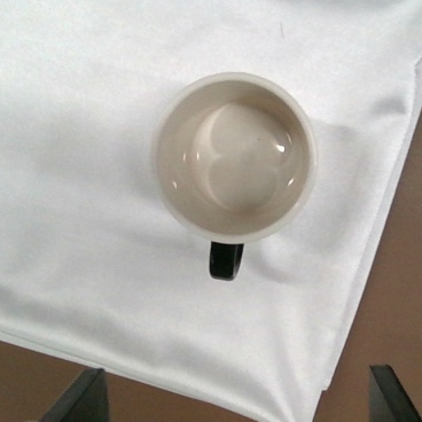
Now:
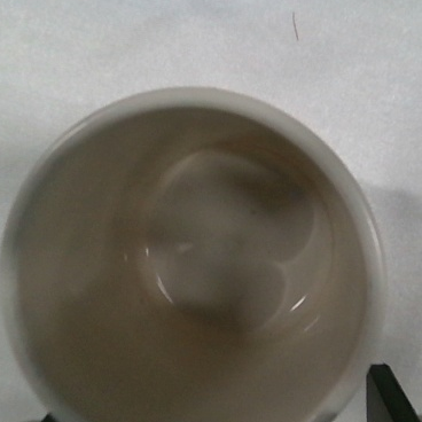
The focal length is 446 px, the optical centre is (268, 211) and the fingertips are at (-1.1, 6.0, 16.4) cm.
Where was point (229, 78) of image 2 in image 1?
[244, 61]
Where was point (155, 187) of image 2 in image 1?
[202, 125]
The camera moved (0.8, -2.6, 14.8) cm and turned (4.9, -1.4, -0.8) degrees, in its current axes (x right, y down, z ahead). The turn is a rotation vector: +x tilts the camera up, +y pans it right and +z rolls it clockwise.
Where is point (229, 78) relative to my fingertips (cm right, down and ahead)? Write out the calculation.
Same point in image 1: (244, 61)
Lens distortion: small
With the camera's turn undone = (244, 61) rotated by (-4.9, 1.4, 0.8) degrees = (257, 102)
Shift in x = 257 − 229 = 28 px
Pixels from centre = 257 − 268 = -11 px
Depth = (focal length × move right − pixels from centre × move ahead) ÷ shift = (446 × 0.8 − (-11) × 14.8) ÷ 28 = (356.8 − (-162.8)) ÷ 28 = 519.6 ÷ 28 = 18.6 cm
Right of the camera = (x − centre x) × depth ÷ focal length = (229 − 268) × 18.6 ÷ 446 = -1.6 cm
Down from the camera = (y − centre y) × depth ÷ focal length = (78 − 211) × 18.6 ÷ 446 = -5.5 cm
From the fingertips = (right, down, depth) − fingertips = (-1.6, -5.5, 18.6) − (-1.1, 6.0, 16.4) = (-0.5, -11.5, 2.2) cm
Is that point where the fingertips would close? no
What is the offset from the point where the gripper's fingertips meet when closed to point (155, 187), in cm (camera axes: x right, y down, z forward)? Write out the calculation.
Same point in image 1: (202, 125)
Lens distortion: small
With the camera's turn undone = (202, 125) rotated by (-4.9, 1.4, 0.8) degrees = (215, 163)
Shift in x = 215 − 155 = 60 px
Pixels from centre = 215 − 268 = -53 px
Depth = (focal length × move right − pixels from centre × move ahead) ÷ shift = (446 × 0.8 − (-53) × 14.8) ÷ 60 = (356.8 − (-784.4)) ÷ 60 = 1141.2 ÷ 60 = 19.0 cm
Right of the camera = (x − centre x) × depth ÷ focal length = (155 − 268) × 19.0 ÷ 446 = -4.8 cm
Down from the camera = (y − centre y) × depth ÷ focal length = (187 − 211) × 19.0 ÷ 446 = -1.0 cm
From the fingertips = (right, down, depth) − fingertips = (-4.8, -1.0, 19.0) − (-1.1, 6.0, 16.4) = (-3.7, -7.0, 2.6) cm
Is that point where the fingertips would close? no
